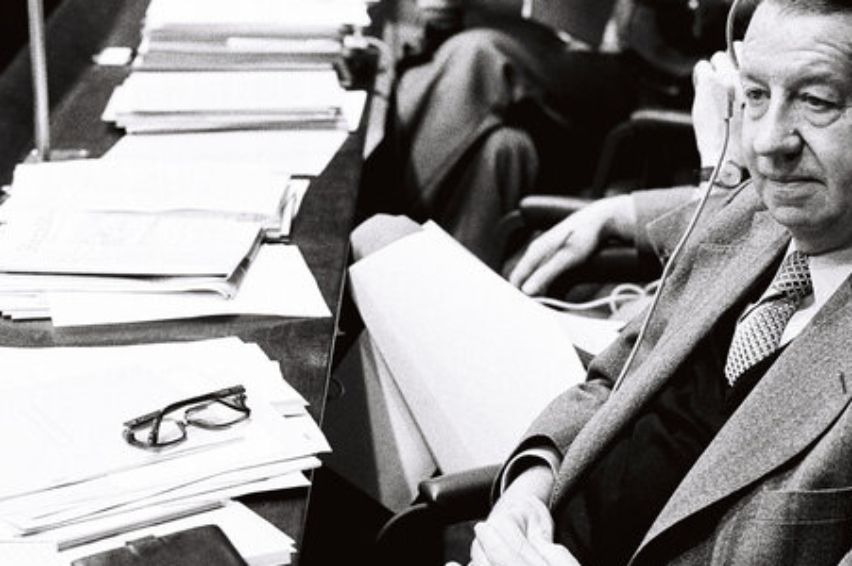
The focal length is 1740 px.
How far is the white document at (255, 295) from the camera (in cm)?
204.3
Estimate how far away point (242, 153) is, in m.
2.625
